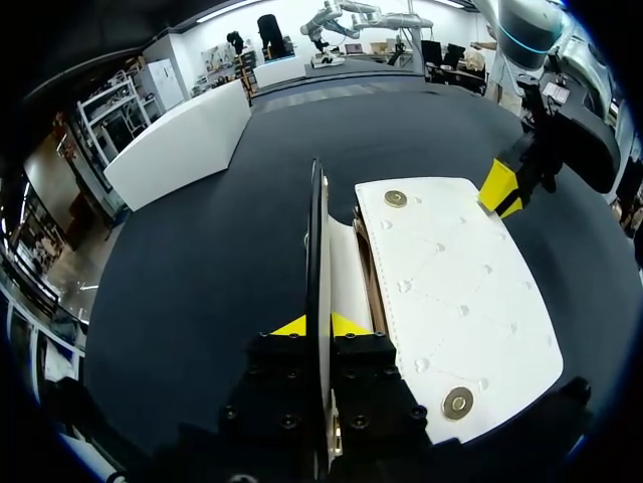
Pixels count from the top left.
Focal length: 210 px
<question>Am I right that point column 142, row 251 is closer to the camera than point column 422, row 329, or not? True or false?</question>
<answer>False</answer>
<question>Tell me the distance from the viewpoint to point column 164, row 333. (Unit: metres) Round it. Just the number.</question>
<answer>0.18</answer>
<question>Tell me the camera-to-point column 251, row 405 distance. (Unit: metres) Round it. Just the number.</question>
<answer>0.05</answer>
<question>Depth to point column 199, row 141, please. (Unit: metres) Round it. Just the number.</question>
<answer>0.32</answer>
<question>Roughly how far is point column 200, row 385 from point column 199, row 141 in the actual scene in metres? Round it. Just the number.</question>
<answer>0.39</answer>
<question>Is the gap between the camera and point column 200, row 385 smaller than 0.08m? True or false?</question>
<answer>False</answer>
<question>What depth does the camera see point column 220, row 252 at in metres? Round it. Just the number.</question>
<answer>0.25</answer>
